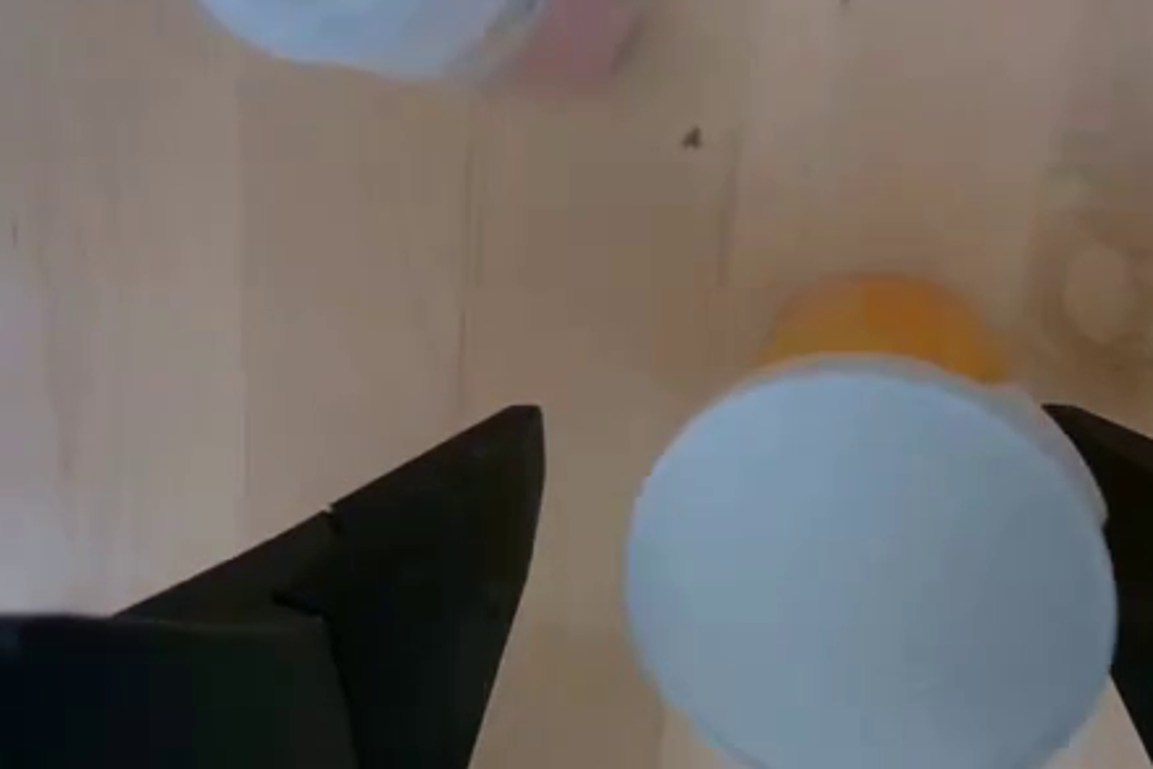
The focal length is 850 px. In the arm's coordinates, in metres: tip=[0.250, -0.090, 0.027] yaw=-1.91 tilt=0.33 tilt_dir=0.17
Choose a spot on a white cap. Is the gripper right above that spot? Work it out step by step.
White cap: at (869, 563)
Spot straight below the gripper: (778, 455)
Error right in the image ≈ 0.010 m
Error up in the image ≈ -0.002 m
Image right, in the arm's axes = (cos(yaw), sin(yaw)) = (cos(-1.91), sin(-1.91)) = (-0.333, -0.943)
Image up, in the arm's axes = (-sin(yaw), cos(yaw)) = (0.943, -0.333)
Move = error right · image right + error up · image up = 0.010 · (-0.333, -0.943) + (-0.002) · (0.943, -0.333) = (-0.005, -0.009) m
New position = tip + move = (0.250, -0.090) + (-0.005, -0.009) = (0.245, -0.099) m
Distance to move = √((-0.005)² + (-0.009)²) = 0.010 m
Lined up (within 0.02 m)? 0.010 < 0.02, so yes
